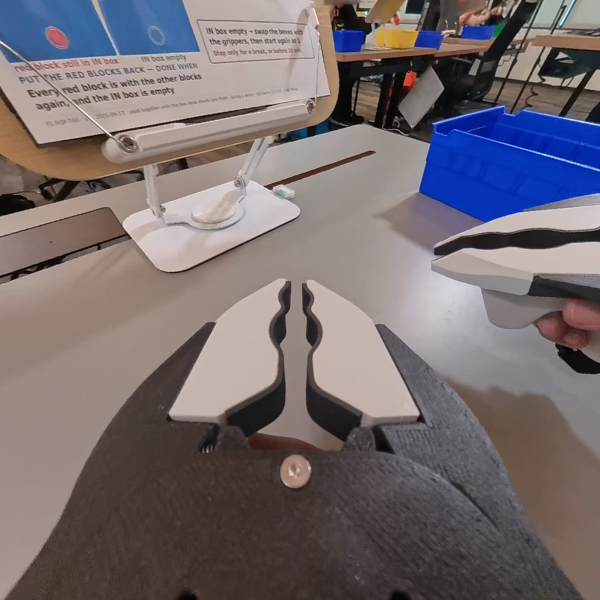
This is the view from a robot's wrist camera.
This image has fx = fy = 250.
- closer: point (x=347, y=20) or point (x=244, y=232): Point (x=244, y=232)
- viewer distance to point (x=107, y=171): 202 mm
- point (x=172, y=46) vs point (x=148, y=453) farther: Point (x=172, y=46)
